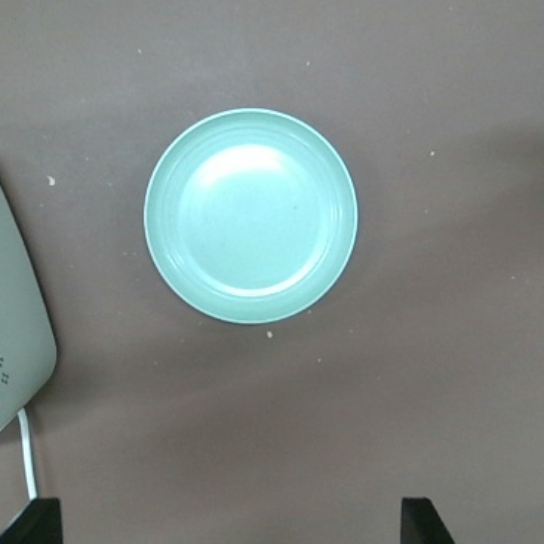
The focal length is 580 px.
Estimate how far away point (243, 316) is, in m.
0.553
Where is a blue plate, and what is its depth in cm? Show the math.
Position in the image: (251, 208)
Endpoints: (250, 108), (250, 322)
Size in pixels = 322 − 108 = 214 px
Real size ≈ 19.8 cm
Depth = focal length × real size / size in pixels = 580 × 19.8 / 214 = 53.7 cm
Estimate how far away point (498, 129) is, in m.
0.566
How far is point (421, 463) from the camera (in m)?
0.615
